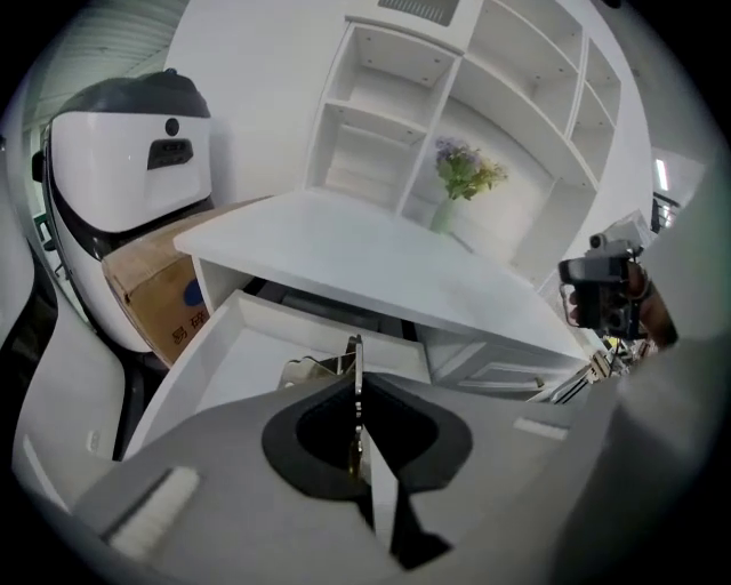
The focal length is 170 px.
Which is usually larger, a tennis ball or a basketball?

A basketball

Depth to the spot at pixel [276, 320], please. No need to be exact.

It's 278 mm away.

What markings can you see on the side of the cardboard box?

Dark printed characters and a blue round mark

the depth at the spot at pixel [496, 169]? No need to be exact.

425 mm or so.

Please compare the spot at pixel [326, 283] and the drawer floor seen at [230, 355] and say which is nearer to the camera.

The spot at pixel [326, 283] is in front.

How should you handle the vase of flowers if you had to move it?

Grip the vase gently and keep it upright

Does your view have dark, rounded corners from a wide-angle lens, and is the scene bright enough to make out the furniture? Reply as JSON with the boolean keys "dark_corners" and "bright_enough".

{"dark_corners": true, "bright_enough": true}

